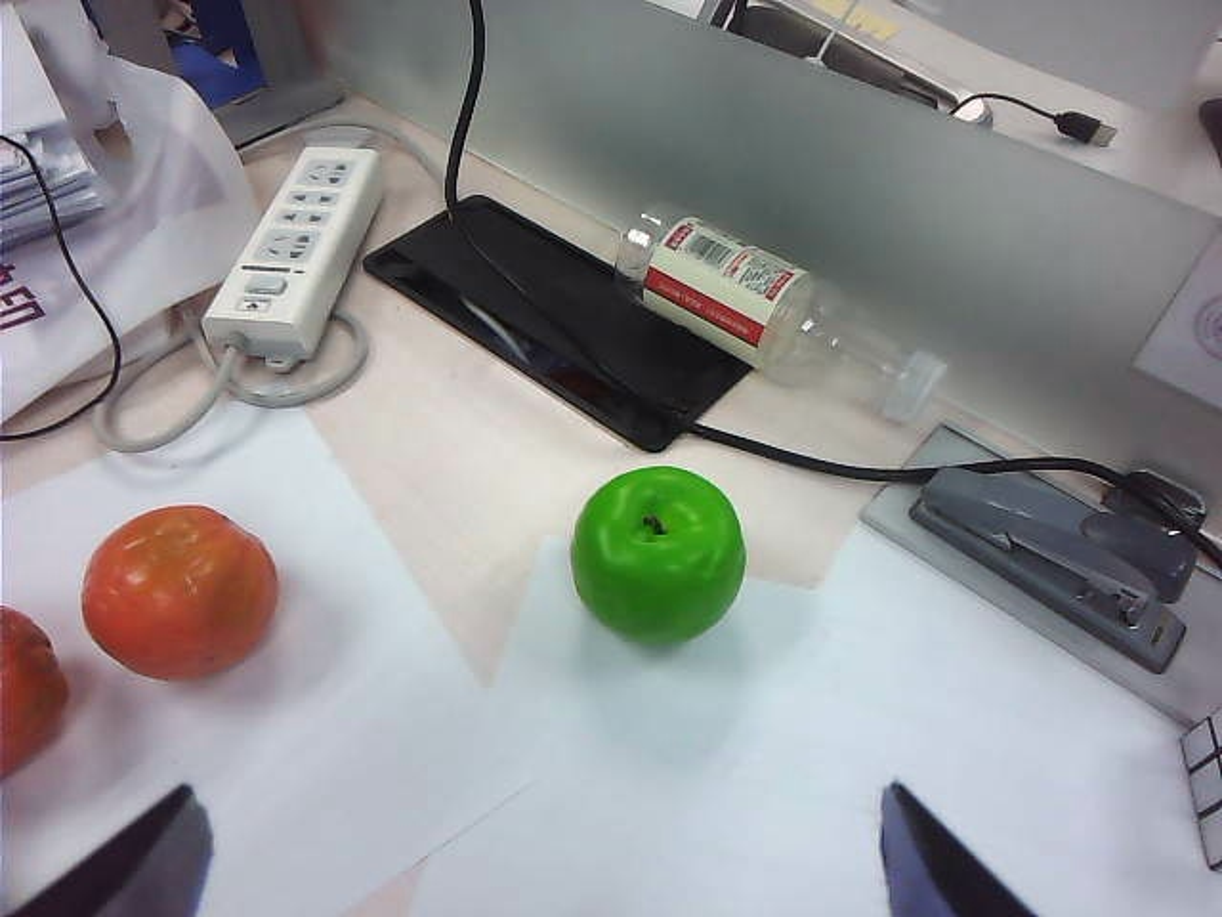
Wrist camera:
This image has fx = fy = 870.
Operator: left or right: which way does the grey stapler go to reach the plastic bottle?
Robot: left
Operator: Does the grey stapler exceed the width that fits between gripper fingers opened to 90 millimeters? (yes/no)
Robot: No.
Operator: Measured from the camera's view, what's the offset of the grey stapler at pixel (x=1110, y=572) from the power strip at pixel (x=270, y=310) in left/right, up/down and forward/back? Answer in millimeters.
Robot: 431 to the right, 139 down, 108 back
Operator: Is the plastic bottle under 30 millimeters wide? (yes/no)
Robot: No.
